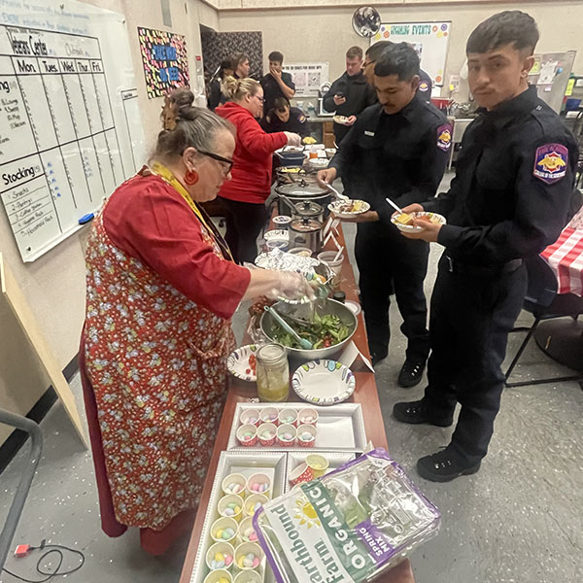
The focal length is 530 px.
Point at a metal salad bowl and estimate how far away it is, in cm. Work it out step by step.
Location: (298, 313)
Edge pixels: (259, 325), (356, 327)
Apparent size = √((356 − 259)² + (327 − 325)²) = 97 px
Actual size ≈ 32.9 cm
Depth = focal length × actual size / apparent size = 530 × 32.9 / 97 = 179.8 cm
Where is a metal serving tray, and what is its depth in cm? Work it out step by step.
Location: (327, 427)
Edge pixels: (231, 428), (363, 428)
Apparent size = 363 − 231 = 132 px
Actual size ≈ 35.6 cm
Depth = focal length × actual size / apparent size = 530 × 35.6 / 132 = 142.9 cm
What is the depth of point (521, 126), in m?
1.538
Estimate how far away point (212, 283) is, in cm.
130.0
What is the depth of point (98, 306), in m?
1.384
